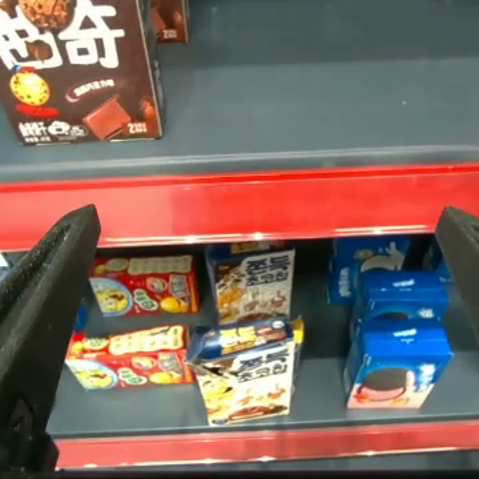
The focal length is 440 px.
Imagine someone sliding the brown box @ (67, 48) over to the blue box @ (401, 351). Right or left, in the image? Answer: right
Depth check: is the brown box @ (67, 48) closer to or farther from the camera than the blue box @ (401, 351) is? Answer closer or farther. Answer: closer
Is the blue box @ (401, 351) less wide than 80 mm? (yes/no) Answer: No
